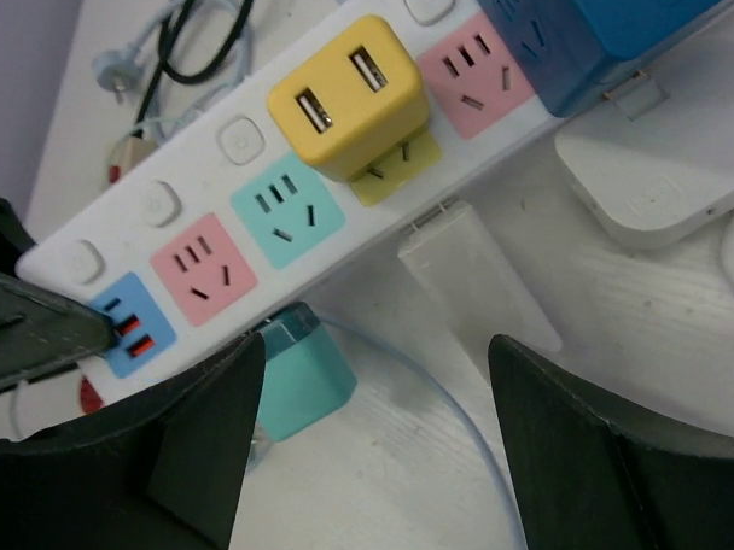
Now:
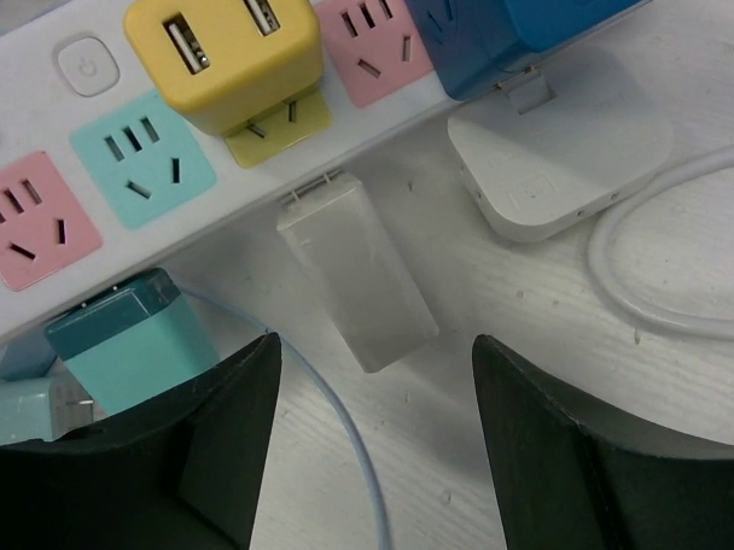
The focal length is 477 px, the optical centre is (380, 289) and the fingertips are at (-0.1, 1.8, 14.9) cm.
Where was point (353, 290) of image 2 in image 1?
[471, 307]
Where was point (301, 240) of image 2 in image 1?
[420, 265]
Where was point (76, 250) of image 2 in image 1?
[238, 290]
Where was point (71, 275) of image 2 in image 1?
[235, 311]
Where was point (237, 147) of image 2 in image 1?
[360, 189]
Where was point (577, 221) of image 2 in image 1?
[708, 221]
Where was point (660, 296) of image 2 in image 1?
out of view
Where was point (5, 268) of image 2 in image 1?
[188, 308]
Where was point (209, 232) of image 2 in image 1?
[341, 266]
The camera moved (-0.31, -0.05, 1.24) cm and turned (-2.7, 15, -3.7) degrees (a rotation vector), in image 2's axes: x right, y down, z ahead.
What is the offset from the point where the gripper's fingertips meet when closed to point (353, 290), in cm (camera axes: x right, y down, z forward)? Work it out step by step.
Same point in image 1: (471, 307)
Lens distortion: small
With the camera's turn undone = (471, 307) rotated by (2.7, -15, 3.7) degrees = (344, 286)
Shift in x = 344 - 353 = -9 px, too small to triangulate
Depth by eye ≈ 15.0 cm
Right of the camera = (x - centre x) · depth / focal length = (353 - 380) · 15.0 / 477 = -0.8 cm
Down from the camera = (y - centre y) · depth / focal length = (290 - 289) · 15.0 / 477 = 0.0 cm
Offset = (right, down, depth) - fingertips = (-0.8, 0.0, 15.0) - (-0.1, 1.8, 14.9) = (-0.7, -1.8, 0.1) cm
Between the fingers? maybe
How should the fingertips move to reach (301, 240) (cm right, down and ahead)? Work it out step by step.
Same point in image 1: (420, 265)
Lens distortion: small
With the camera's turn undone = (420, 265) rotated by (2.7, -15, 3.7) degrees = (296, 240)
Shift in x = 296 - 301 = -5 px, too small to triangulate
Depth by eye ≈ 14.3 cm
Right of the camera = (x - centre x) · depth / focal length = (301 - 380) · 14.3 / 477 = -2.4 cm
Down from the camera = (y - centre y) · depth / focal length = (240 - 289) · 14.3 / 477 = -1.5 cm
Offset = (right, down, depth) - fingertips = (-2.4, -1.5, 14.3) - (-0.1, 1.8, 14.9) = (-2.3, -3.3, -0.6) cm
Between the fingers? no
